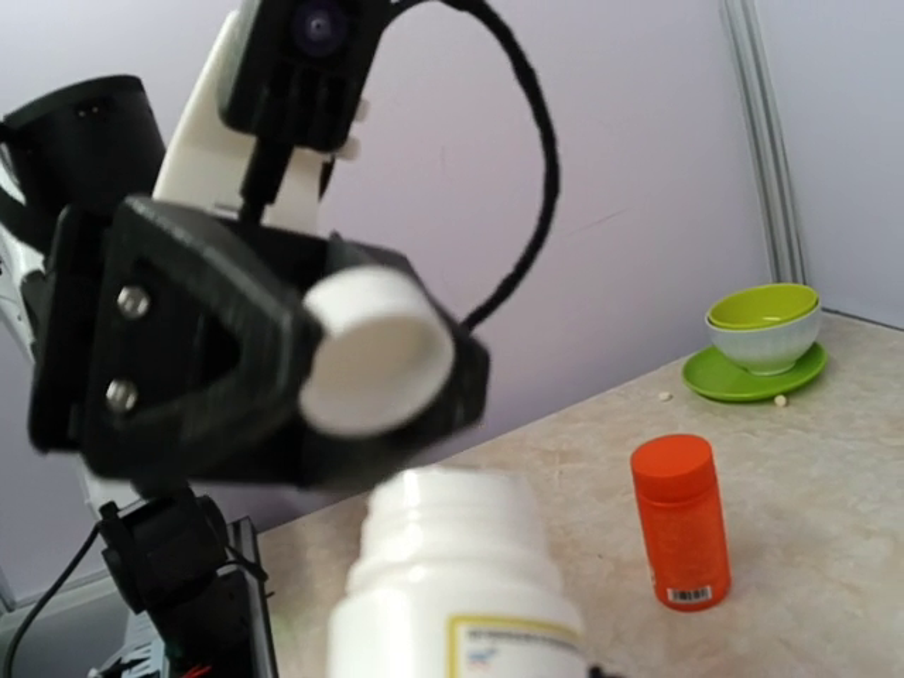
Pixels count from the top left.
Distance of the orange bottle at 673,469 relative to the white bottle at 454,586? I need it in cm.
36.7 centimetres
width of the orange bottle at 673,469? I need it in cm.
4.9 centimetres
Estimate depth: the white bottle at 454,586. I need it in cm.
7.9 centimetres
